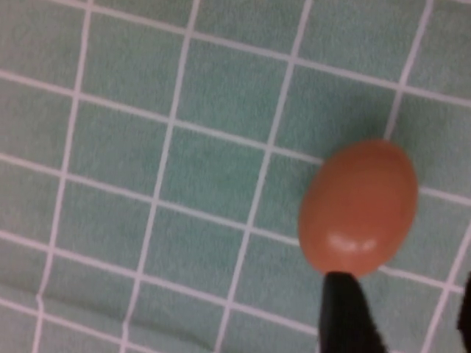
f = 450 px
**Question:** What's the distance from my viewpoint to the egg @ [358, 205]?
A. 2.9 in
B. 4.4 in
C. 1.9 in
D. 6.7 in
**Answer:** D.

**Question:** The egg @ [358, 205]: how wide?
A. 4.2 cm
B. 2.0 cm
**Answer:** A.

